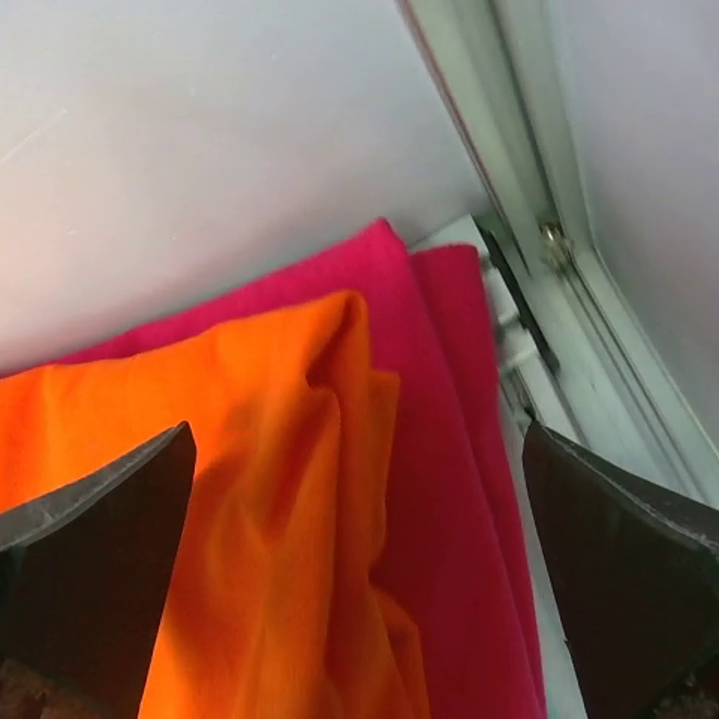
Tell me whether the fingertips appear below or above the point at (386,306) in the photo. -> below
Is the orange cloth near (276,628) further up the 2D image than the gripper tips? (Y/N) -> N
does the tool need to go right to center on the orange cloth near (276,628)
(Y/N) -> N
